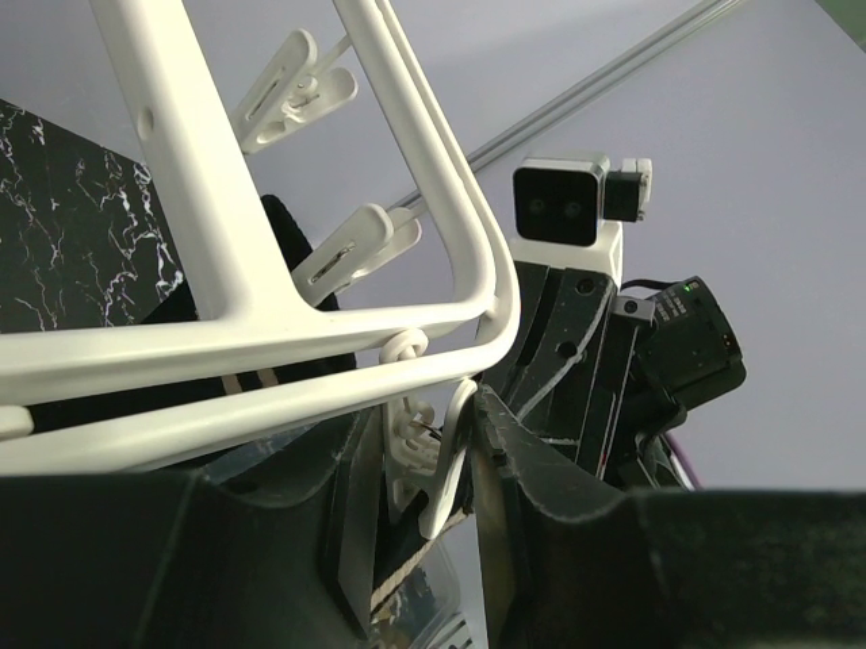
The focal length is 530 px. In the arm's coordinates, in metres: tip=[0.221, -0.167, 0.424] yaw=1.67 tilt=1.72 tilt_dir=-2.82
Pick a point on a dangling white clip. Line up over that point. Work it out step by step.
Dangling white clip: at (445, 467)
Where the gripper would land: (428, 397)
Gap right in the picture ≈ 0.007 m
Gap up in the picture ≈ -0.021 m
Picture right, in the arm's axes = (cos(yaw), sin(yaw)) = (cos(1.67), sin(1.67)) = (-0.099, 0.995)
Picture up, in the arm's axes = (-sin(yaw), cos(yaw)) = (-0.995, -0.099)
Move = gap right · picture right + gap up · picture up = 0.007 · (-0.099, 0.995) + (-0.021) · (-0.995, -0.099) = (0.020, 0.009) m
Goal = tip + move = (0.221, -0.167) + (0.020, 0.009) = (0.241, -0.158) m
Length of the move = √(0.020² + 0.009²) = 0.022 m
Already lined up (within 0.02 m)? 0.022 ≥ 0.02, so no
